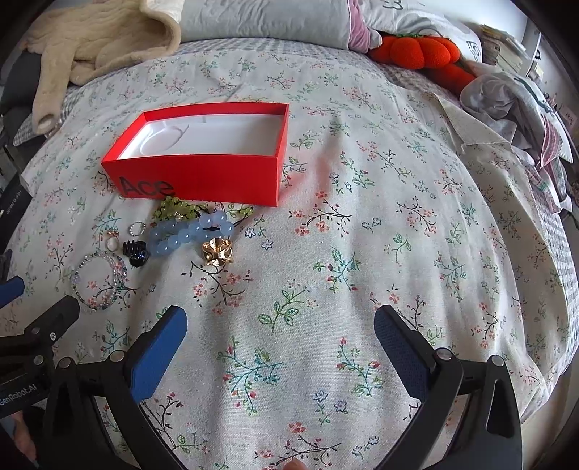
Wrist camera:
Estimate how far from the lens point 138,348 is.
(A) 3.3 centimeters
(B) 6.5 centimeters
(B)

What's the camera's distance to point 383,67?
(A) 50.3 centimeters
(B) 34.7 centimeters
(A)

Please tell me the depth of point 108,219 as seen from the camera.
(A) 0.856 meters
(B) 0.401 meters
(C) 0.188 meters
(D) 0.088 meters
(C)

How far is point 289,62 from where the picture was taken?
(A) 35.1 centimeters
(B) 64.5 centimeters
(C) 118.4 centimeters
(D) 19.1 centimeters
(A)

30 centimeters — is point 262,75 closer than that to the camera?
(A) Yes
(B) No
(B)

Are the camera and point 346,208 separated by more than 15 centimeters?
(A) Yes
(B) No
(A)

